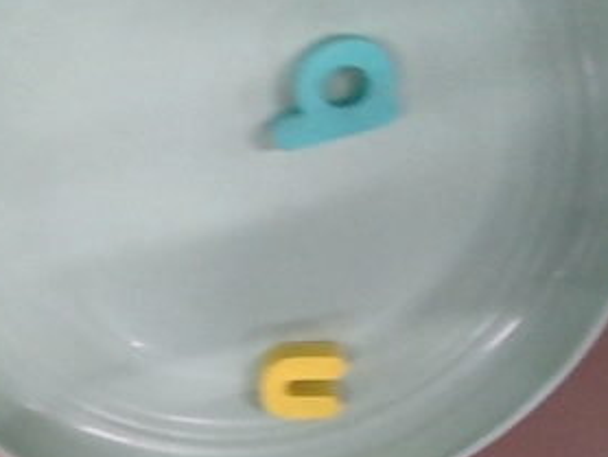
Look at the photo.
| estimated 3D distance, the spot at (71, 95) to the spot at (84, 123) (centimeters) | 0.8 |
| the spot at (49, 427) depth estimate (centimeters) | 23.4 |
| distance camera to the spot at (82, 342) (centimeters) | 23.5 |
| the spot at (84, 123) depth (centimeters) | 20.9 |
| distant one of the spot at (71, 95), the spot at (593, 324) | spot at (593, 324) |
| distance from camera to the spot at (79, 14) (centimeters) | 19.7 |
